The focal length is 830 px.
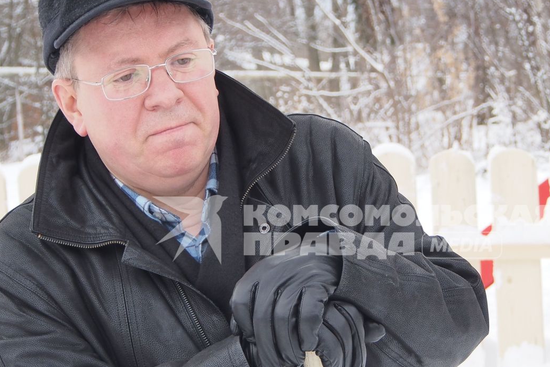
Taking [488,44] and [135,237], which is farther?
[488,44]

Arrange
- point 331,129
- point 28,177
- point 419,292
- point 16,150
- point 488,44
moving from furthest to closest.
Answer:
point 16,150 > point 488,44 > point 28,177 > point 331,129 > point 419,292

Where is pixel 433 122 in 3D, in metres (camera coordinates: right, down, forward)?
(2.30, -0.89, 12.03)

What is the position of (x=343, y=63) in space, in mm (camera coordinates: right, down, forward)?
(1305, -2270, 15954)

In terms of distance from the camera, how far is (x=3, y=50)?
17.3 m

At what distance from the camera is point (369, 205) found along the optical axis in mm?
1699

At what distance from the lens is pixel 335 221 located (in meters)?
1.62

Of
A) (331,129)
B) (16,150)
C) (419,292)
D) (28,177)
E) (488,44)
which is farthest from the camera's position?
(16,150)

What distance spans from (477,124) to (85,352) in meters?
11.9

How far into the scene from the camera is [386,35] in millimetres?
13257

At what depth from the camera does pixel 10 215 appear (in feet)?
5.19

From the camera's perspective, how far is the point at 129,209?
1.59 metres

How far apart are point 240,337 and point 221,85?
1.97ft

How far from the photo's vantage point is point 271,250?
1.53 metres

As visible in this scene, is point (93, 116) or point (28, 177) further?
point (28, 177)

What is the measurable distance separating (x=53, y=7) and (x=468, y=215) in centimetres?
257

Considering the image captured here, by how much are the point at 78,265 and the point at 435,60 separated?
11.4 meters

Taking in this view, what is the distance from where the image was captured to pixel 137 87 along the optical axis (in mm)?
1537

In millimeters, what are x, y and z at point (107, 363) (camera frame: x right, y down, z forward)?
(-287, 309, 1450)

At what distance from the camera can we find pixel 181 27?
5.06ft

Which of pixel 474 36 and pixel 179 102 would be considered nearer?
pixel 179 102

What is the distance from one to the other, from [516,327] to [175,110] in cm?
251

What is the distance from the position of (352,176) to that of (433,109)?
34.9 feet
